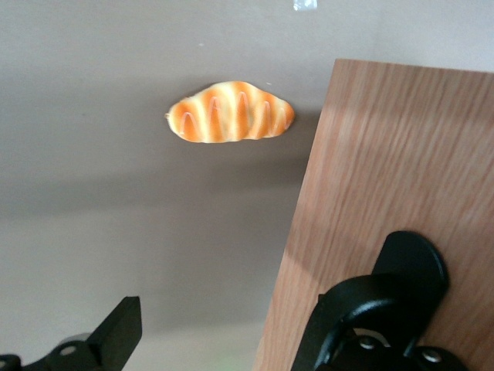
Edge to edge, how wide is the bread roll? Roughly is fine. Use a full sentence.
The breadth of the bread roll is about 6 cm.
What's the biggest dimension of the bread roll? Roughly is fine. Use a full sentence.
Along its longest axis, the bread roll measures 14 cm.
